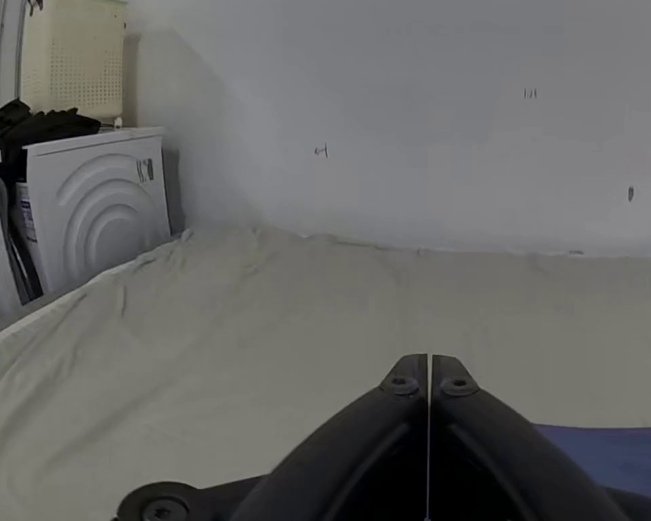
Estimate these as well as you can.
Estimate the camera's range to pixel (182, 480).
0.401m
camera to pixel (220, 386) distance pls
0.558m
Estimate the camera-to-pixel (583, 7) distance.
0.734m
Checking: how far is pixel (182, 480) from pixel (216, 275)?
0.569m
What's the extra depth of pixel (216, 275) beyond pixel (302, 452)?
0.847m
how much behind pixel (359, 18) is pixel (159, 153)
0.300m
